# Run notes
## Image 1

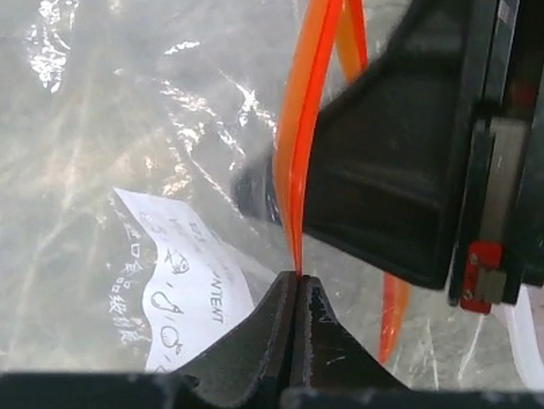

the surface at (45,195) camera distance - 32.1 cm
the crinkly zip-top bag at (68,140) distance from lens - 32.4 cm
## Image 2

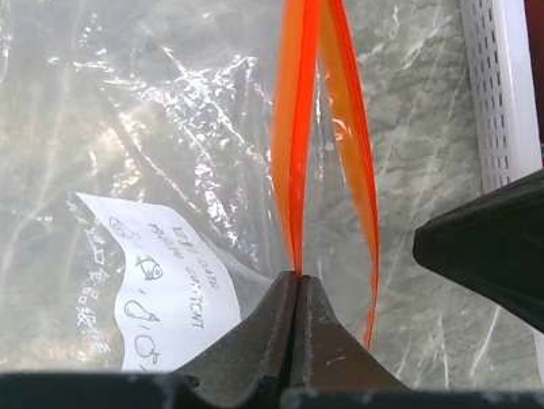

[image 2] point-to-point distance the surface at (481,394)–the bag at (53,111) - 29.7 cm
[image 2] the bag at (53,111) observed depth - 29.3 cm
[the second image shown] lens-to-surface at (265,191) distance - 30.9 cm
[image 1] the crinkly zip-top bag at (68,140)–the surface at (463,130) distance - 26.1 cm
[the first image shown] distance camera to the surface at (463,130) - 12.2 cm
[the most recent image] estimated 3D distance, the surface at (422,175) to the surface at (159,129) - 15.8 cm
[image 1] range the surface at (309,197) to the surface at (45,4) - 24.0 cm
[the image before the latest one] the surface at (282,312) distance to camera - 11.1 cm
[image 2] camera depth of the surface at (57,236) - 29.5 cm
